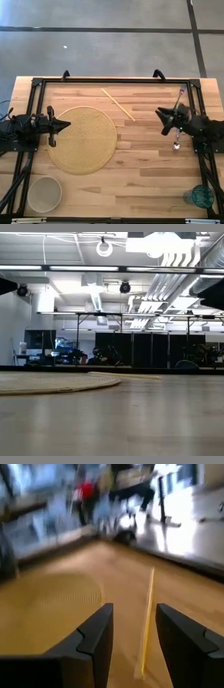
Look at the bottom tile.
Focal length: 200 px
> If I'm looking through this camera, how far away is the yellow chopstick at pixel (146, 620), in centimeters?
It's roughly 33.5 centimeters from the lens.
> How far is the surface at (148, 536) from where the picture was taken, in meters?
2.793 meters from the camera.
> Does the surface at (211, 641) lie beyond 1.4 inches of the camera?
Yes.
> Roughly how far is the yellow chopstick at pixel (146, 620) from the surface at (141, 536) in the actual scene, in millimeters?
Close to 2581 millimeters.
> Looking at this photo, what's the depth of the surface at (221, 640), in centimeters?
I'd estimate 6.5 centimeters.
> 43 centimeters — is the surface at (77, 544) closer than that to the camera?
No.
